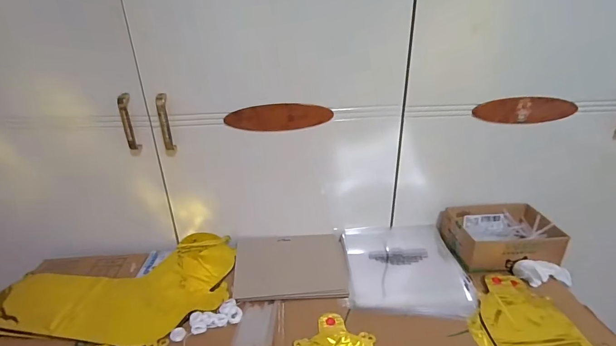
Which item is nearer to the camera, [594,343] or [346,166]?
[594,343]

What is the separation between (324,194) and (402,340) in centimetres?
31.4

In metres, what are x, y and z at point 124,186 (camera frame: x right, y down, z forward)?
(-0.374, 0.028, 0.704)

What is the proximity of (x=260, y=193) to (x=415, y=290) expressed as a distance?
0.414 meters

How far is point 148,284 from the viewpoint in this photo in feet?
2.079

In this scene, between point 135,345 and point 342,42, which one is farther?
point 342,42

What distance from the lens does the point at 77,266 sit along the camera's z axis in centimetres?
67.6

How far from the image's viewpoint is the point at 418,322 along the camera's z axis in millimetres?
556

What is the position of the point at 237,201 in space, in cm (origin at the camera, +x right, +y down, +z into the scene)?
(-14.3, 5.8, 70.2)

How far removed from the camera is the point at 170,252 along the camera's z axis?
2.376 ft

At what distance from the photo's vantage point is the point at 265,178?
0.703m

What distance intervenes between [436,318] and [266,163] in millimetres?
409

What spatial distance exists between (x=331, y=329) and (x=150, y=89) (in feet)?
1.649

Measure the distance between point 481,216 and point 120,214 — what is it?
2.521ft

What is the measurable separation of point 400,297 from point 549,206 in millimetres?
943

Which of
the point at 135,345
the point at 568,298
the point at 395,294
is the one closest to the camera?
the point at 135,345

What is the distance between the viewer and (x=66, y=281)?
0.620 metres

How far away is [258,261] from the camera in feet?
2.218

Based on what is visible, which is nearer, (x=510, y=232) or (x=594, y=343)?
(x=594, y=343)

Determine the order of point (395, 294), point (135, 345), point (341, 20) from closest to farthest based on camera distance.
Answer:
point (135, 345)
point (341, 20)
point (395, 294)

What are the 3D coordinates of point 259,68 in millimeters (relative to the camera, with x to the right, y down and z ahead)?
(-99, -212, 702)

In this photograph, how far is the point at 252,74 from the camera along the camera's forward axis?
697 millimetres

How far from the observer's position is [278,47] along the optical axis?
710mm
